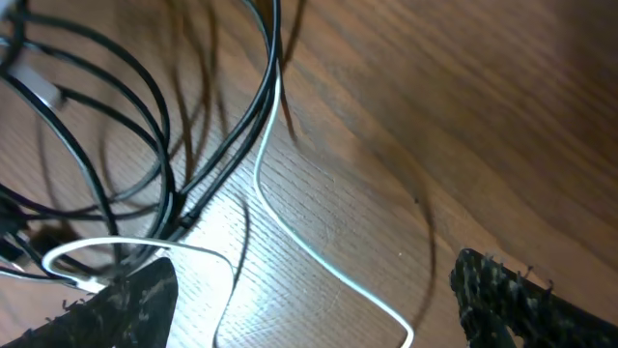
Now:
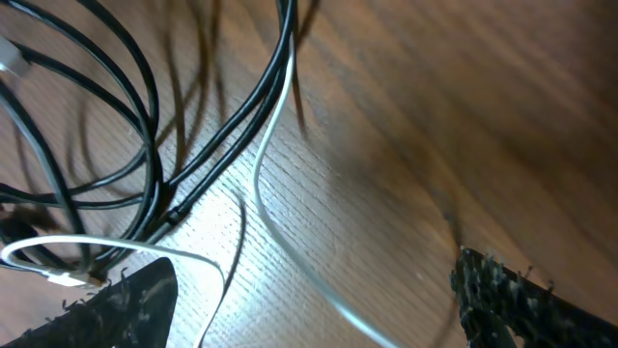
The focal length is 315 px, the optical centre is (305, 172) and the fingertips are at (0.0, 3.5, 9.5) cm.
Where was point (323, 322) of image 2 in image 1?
[322, 303]
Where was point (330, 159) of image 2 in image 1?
[317, 161]
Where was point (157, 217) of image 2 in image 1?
[171, 224]
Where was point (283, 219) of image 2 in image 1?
[281, 215]
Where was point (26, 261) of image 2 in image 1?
[60, 269]
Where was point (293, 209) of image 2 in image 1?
[288, 205]
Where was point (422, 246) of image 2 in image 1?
[400, 228]
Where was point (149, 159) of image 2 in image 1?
[164, 173]
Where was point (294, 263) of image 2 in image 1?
[294, 253]
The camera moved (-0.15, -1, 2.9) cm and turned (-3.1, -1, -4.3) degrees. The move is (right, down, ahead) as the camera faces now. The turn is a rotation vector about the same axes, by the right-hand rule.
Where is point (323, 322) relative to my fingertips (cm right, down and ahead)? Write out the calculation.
Match in image 1: (322, 303)
Lens distortion: small
Without the rotation = (322, 303) rotated by (3.1, 1, 4.3) degrees = (318, 285)
Parallax in y = 285 - 322 = -37 px
Pixels from centre = 285 - 172 = 113 px
Depth = (focal length * move down - pixels from centre * move ahead) / parallax = (315 * (-1) - 113 * 2.9) / (-37) = (-315 - 327.7) / (-37) = -642.7 / (-37) = 17.4 cm
Right of the camera = (x - centre x) * depth / focal length = (323 - 305) * 17.4 / 315 = 1.0 cm
Down from the camera = (y - centre y) * depth / focal length = (322 - 172) * 17.4 / 315 = 8.3 cm
Offset = (right, down, depth) - fingertips = (1.0, 8.3, 17.4) - (0.0, 3.5, 9.5) = (1.0, 4.8, 7.9) cm
Between the fingers? no
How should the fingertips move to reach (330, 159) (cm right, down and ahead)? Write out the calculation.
Match in image 1: (317, 161)
Lens distortion: small, but there's too little parallax to triangulate reliably
Depth ~ 15.6 cm
Right of the camera = (x - centre x) * depth / focal length = (330 - 305) * 15.6 / 315 = 1.2 cm
Down from the camera = (y - centre y) * depth / focal length = (159 - 172) * 15.6 / 315 = -0.6 cm
Offset = (right, down, depth) - fingertips = (1.2, -0.6, 15.6) - (0.0, 3.5, 9.5) = (1.2, -4.1, 6.1) cm
Between the fingers? no
